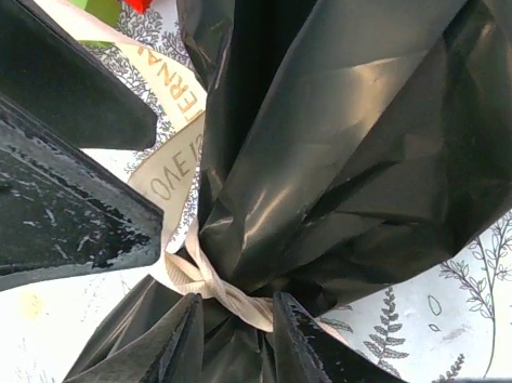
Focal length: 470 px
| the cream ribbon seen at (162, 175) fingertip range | 6 cm |
